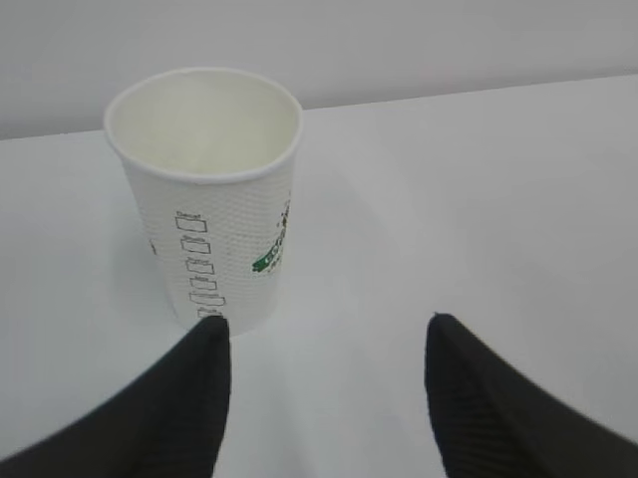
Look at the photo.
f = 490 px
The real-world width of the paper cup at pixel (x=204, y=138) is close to 66 millimetres.
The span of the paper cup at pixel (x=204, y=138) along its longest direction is 123 millimetres.
